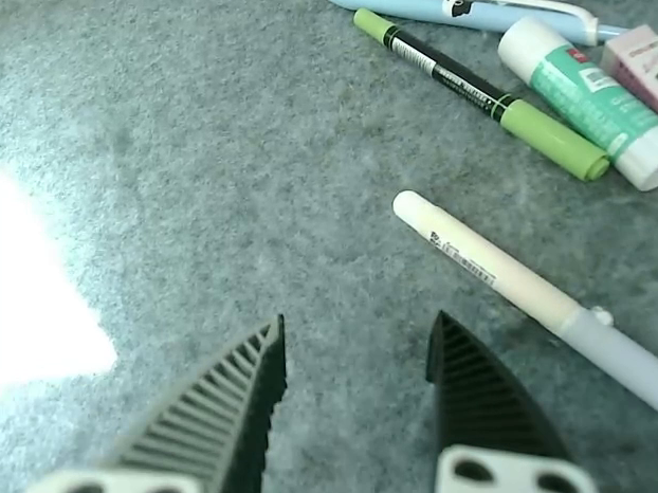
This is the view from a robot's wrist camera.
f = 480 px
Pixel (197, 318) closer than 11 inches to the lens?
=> Yes.
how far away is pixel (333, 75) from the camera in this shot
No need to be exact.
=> 8 inches.
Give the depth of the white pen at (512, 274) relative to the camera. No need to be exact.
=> 6 inches.
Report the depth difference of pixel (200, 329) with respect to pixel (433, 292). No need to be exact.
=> 1 inch.
